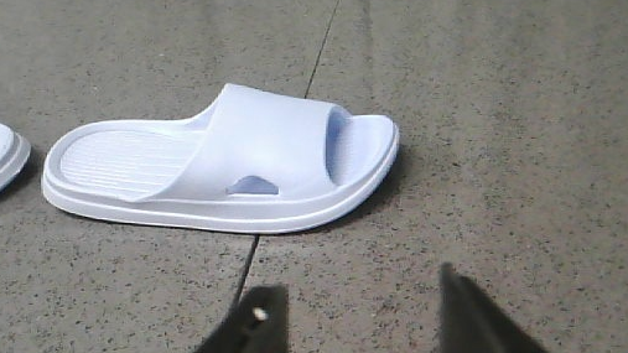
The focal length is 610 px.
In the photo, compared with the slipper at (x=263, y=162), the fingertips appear lower.
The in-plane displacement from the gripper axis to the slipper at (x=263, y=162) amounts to 5.8 centimetres to the left and 6.2 centimetres down.
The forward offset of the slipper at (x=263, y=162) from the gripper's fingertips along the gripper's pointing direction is 25.1 centimetres.
